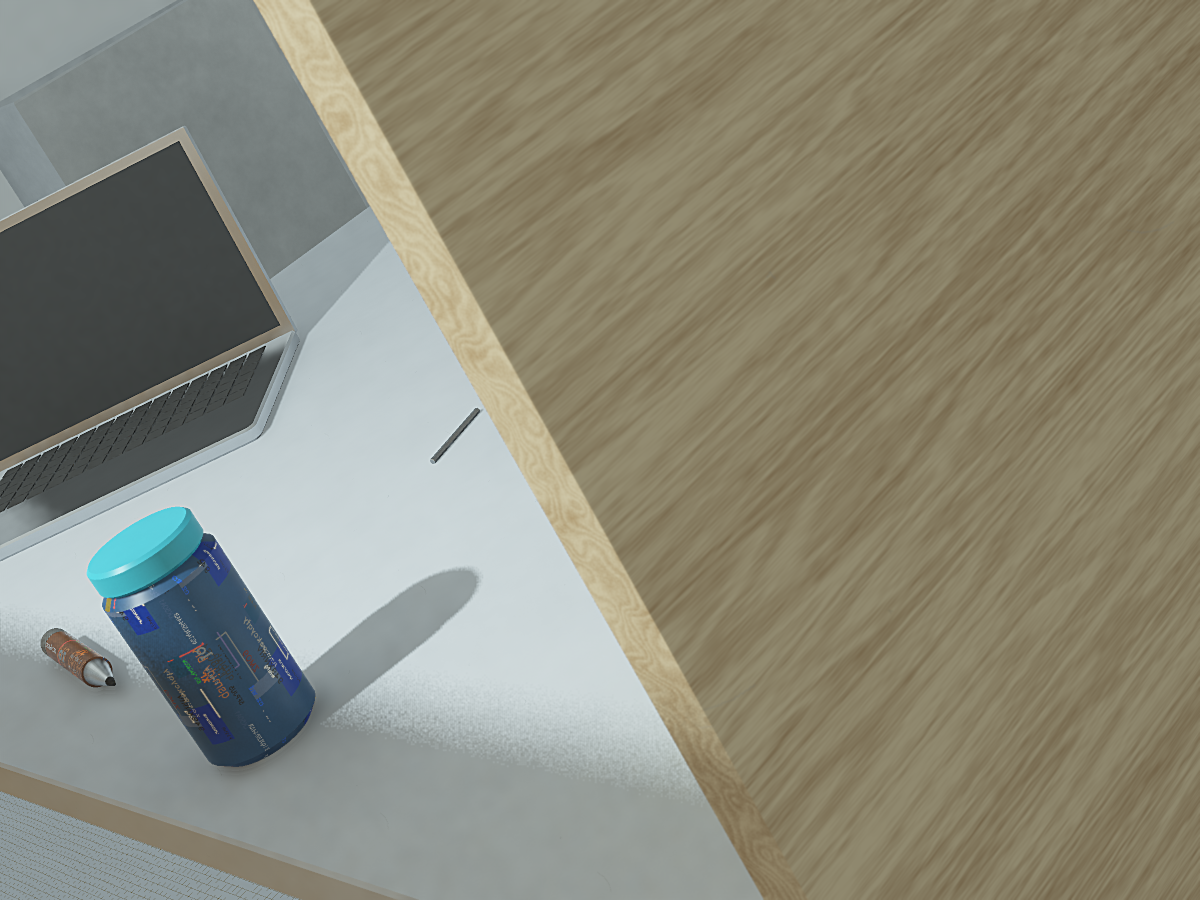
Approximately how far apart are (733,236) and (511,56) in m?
0.08

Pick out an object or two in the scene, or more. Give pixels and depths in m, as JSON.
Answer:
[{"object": "marker", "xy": [77, 658], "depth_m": 1.111}, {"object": "laptop", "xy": [128, 339], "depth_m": 1.582}]

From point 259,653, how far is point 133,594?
0.07 m

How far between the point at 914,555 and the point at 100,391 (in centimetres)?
119.5

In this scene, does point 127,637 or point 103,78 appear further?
point 103,78

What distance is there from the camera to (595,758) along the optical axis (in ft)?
2.53

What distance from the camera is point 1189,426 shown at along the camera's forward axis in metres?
0.62

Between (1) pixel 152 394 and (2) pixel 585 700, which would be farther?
(1) pixel 152 394

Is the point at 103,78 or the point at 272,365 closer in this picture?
the point at 272,365

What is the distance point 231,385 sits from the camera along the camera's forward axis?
150.7cm

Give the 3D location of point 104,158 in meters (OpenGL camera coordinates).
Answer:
(-0.912, 0.537, -3.381)

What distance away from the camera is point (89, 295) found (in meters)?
1.57

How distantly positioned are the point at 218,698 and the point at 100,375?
76.2 centimetres

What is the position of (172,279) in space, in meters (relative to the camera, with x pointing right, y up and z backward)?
(-0.364, 0.145, -1.564)

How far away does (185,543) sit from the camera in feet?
2.90

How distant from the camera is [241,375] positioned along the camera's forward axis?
4.988 feet

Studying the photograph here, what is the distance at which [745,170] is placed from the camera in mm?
484

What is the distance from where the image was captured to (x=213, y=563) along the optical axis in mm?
893
